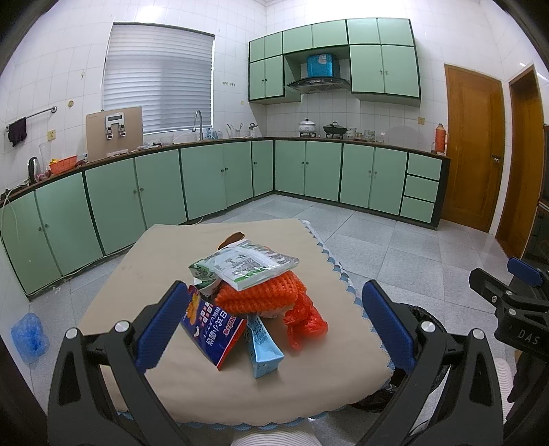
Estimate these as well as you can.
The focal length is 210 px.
Tell me the distance between the camera and point (109, 322).
(a) 286.3 cm (b) 60.1 cm (c) 27.5 cm (d) 131.2 cm
Answer: c
What's farther from the viewpoint: point (144, 189) or point (448, 213)?
(a) point (448, 213) (b) point (144, 189)
Answer: a
Camera-to-point (435, 312) range?
(a) 84.6 cm (b) 176.9 cm (c) 369.9 cm
Answer: a
What's the depth of point (252, 159) in this frame?
(a) 151.9 cm (b) 238.2 cm
Answer: b
